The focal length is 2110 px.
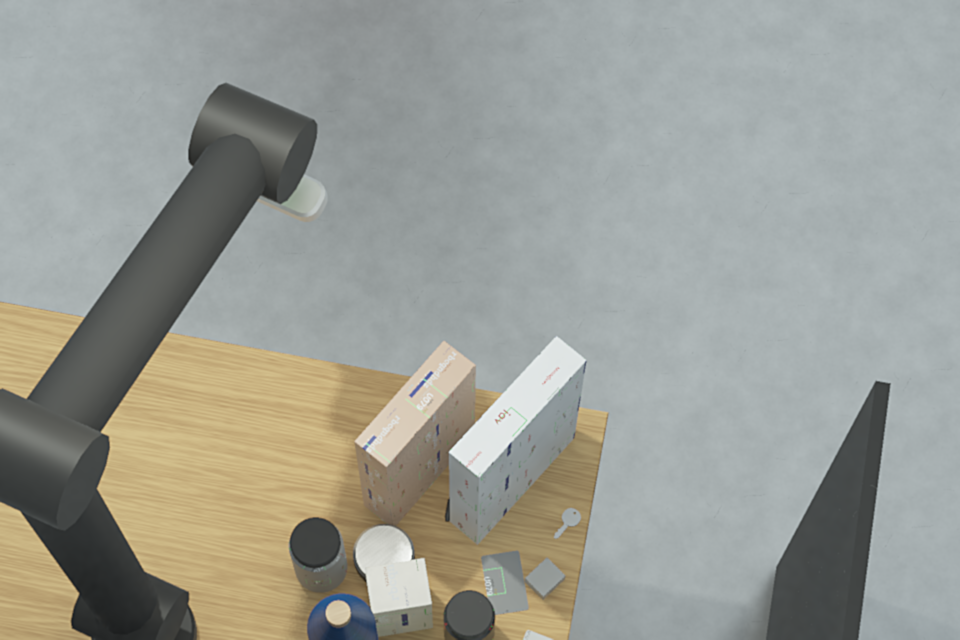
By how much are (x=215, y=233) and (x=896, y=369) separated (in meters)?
1.75

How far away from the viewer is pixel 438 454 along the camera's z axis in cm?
290.1

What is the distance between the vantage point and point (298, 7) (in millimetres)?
4021

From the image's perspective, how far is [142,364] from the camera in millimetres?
2251

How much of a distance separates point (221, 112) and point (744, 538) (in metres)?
1.54

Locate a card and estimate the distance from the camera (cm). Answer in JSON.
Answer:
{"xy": [505, 582], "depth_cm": 293.7}

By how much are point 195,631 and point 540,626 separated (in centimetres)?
47.3

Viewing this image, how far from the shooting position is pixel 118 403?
2222 millimetres

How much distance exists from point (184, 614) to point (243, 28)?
1524 mm

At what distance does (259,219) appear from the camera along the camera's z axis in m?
3.86

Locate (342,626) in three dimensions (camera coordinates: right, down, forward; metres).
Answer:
(-0.170, 0.379, 2.611)

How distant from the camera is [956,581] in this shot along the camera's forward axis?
361.8 centimetres

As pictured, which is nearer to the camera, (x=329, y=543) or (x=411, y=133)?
(x=329, y=543)

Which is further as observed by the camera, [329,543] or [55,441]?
[329,543]

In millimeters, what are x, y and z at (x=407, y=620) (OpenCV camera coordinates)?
(-98, 405, 2848)

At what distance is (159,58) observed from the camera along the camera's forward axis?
3.98 metres

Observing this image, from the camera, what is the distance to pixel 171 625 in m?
2.76

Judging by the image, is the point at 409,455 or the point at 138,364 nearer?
the point at 138,364
